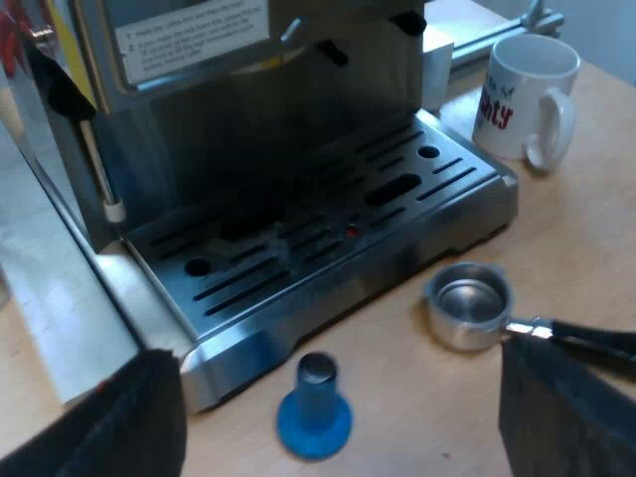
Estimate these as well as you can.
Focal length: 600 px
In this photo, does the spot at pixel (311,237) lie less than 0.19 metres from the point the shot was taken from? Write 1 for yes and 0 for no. 0
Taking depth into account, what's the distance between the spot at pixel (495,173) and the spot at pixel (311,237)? About 0.17 metres.
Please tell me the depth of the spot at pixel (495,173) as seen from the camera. About 0.50 metres.
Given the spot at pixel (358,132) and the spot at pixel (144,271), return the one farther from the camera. The spot at pixel (358,132).
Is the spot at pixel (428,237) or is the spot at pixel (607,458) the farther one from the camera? The spot at pixel (428,237).
